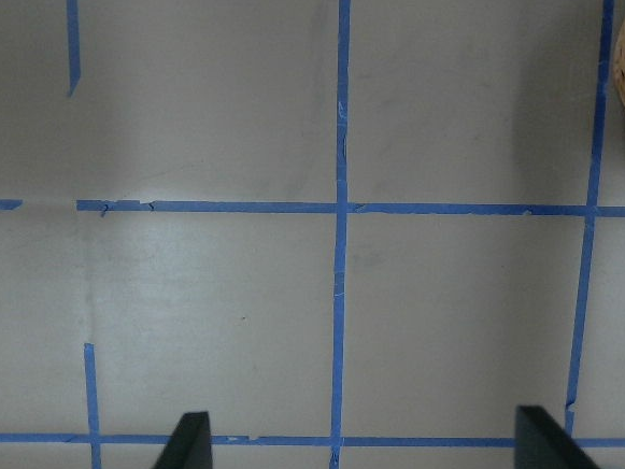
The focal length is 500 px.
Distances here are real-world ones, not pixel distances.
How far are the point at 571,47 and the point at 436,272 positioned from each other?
23.5cm

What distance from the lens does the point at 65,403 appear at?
0.51m

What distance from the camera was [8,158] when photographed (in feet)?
1.54

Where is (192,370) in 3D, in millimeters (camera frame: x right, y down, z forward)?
(-119, 135, 497)

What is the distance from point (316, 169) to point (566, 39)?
25.1 centimetres

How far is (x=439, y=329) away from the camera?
0.48 m

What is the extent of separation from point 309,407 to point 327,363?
0.164 feet

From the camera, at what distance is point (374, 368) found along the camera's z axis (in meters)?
0.49

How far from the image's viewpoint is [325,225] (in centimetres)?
47.2

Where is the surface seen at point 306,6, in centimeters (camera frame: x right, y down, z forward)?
(-0.6, -20.0, 44.3)

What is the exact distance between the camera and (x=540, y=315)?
0.48 metres

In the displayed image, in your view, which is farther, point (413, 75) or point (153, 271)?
point (153, 271)

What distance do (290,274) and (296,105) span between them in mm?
157

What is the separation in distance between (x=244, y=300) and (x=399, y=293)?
0.15 metres

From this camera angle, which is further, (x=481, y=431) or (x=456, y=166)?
(x=481, y=431)

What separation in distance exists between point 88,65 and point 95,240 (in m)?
0.16

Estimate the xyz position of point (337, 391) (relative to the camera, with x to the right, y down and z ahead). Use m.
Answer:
(0.025, 0.156, 0.497)

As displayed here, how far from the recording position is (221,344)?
0.49 meters

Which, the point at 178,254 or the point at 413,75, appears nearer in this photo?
the point at 413,75

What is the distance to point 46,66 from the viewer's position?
455 millimetres

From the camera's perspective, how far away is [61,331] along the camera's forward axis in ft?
1.62
